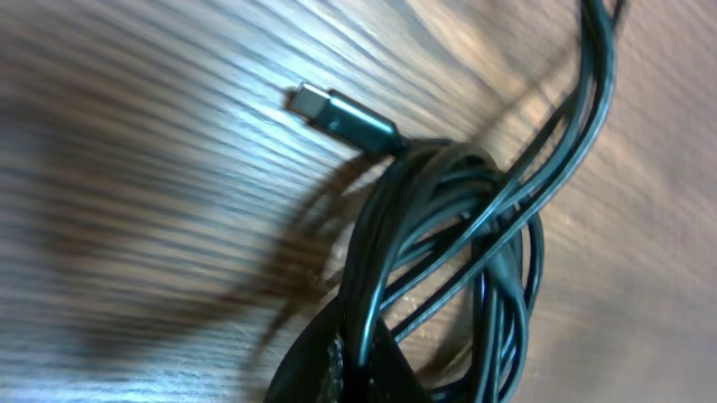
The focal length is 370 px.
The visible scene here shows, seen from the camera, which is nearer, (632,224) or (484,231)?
(484,231)

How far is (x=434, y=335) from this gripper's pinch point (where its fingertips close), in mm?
55

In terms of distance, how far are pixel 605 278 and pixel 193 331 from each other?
7.67 inches

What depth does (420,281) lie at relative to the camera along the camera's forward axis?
0.392 ft

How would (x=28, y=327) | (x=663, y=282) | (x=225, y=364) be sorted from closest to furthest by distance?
(x=28, y=327) → (x=225, y=364) → (x=663, y=282)

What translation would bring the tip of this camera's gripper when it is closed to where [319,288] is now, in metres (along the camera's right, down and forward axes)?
(-0.011, -0.007, 0.018)

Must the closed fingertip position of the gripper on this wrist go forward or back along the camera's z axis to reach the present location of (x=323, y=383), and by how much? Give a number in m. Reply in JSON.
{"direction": "back", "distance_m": 0.036}

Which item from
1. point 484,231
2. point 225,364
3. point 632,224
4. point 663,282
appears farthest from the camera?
point 663,282

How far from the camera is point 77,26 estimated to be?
0.250 feet

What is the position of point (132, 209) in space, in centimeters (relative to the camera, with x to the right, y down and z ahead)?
(-5.4, 0.2, 8.7)

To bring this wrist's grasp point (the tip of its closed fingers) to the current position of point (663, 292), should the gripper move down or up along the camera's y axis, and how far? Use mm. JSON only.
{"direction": "down", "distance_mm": 22}

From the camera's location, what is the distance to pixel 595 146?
16.4cm

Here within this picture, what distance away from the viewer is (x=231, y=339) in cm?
10.3

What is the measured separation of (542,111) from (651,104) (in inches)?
3.21

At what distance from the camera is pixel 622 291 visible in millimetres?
198

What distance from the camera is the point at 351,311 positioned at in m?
0.084

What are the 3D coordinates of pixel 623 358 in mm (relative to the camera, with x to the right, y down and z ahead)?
(156, 93, 213)

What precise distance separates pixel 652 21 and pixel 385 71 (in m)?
0.147

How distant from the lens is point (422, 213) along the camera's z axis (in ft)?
0.343

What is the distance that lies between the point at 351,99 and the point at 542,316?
13.6 centimetres

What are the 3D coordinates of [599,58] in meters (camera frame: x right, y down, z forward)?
(0.098, -0.059, 0.148)

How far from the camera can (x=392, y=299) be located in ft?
0.382

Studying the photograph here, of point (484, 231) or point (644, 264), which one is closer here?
point (484, 231)

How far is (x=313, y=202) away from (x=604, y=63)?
5.25 inches

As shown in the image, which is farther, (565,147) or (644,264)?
(644,264)

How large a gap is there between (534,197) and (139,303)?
13.3 cm

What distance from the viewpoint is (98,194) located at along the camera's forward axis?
0.272 ft
